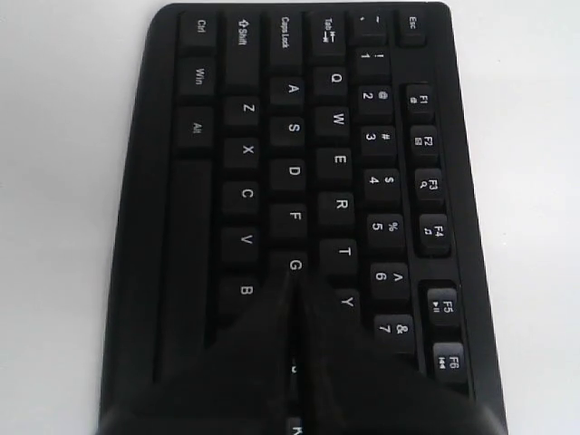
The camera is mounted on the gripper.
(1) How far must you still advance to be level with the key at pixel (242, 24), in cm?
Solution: 11.4 centimeters.
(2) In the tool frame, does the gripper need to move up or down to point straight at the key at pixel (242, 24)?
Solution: Up.
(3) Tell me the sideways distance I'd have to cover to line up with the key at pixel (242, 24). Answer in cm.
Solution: Left by 2.1 centimeters.
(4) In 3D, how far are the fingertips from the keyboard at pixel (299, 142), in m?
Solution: 0.086 meters.
